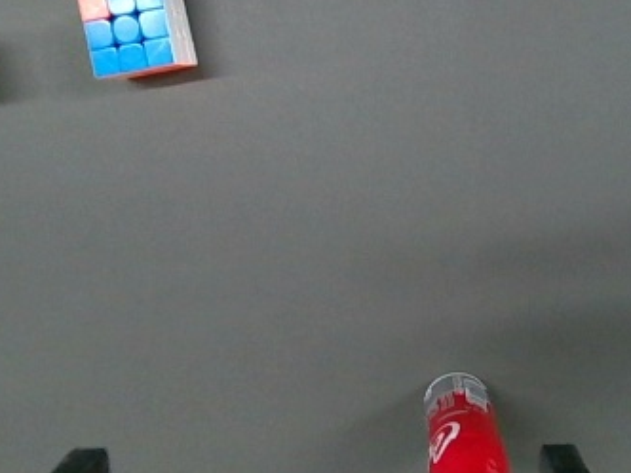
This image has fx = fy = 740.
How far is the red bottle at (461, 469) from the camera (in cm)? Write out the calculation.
Physical size ≈ 4.9 cm
Edge pixels: (430, 472), (508, 467)
Size in the image = √((508 - 430)² + (472 - 467)²) = 78 px
Depth = focal length × physical size / size in the image = 740 × 4.9 / 78 = 46.5 cm
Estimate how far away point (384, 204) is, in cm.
55.5
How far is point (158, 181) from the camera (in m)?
0.555
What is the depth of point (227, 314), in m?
0.572
